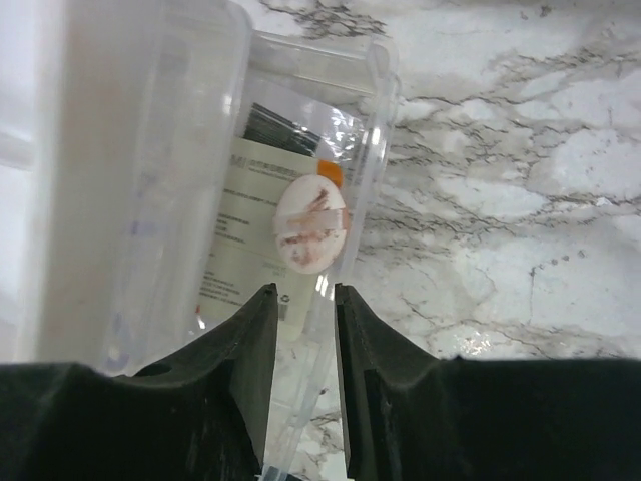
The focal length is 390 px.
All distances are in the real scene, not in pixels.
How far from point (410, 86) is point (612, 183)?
154 mm

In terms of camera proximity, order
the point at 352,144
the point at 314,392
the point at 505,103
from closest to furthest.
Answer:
the point at 352,144, the point at 505,103, the point at 314,392

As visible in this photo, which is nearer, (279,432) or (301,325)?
(301,325)

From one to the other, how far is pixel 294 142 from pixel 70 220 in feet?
0.455

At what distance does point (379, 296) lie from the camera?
313 millimetres

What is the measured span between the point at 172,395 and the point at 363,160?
0.269 meters

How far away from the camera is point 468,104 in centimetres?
27.6

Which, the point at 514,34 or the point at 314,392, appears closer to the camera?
the point at 514,34

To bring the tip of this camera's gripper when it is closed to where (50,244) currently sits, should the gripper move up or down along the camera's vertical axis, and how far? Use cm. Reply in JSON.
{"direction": "up", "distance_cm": 1.9}

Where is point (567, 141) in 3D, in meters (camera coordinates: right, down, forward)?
(0.167, -0.070, 0.266)

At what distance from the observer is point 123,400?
4.1 centimetres

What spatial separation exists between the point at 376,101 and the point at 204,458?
0.271m

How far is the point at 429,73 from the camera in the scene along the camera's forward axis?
0.278m

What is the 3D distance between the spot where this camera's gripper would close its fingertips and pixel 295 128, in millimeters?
113

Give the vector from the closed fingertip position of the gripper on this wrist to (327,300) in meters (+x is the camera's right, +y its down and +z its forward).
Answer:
(0.009, 0.027, 0.172)

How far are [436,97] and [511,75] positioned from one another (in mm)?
51

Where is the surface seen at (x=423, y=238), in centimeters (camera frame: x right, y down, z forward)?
(7.6, -0.3, 29.8)

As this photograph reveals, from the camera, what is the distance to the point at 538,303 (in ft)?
0.945

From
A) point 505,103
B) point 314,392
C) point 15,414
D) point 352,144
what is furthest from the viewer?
point 314,392

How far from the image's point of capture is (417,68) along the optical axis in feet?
0.915

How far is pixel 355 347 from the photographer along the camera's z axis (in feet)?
0.295

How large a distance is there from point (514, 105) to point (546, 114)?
0.072ft

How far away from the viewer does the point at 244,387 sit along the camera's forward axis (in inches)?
3.29

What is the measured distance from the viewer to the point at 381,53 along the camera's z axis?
0.282 m

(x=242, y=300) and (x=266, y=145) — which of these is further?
(x=242, y=300)

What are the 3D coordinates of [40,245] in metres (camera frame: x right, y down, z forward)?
(-0.073, 0.000, 0.100)

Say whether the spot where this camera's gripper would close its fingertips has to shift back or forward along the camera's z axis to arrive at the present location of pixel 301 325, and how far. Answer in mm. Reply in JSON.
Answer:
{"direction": "forward", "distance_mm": 93}
